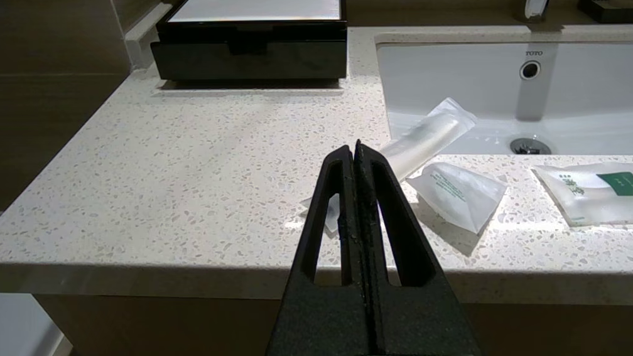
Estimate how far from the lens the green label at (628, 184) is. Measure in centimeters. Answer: 30.8 cm
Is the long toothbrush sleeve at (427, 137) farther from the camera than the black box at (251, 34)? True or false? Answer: False
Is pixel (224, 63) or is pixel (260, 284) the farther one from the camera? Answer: Pixel (224, 63)
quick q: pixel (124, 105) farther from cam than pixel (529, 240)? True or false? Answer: True
